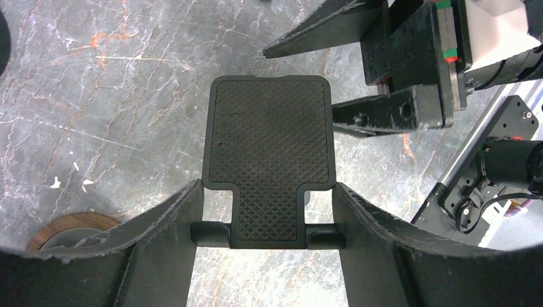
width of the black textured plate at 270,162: 6.7 cm
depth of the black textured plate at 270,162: 14.2 cm
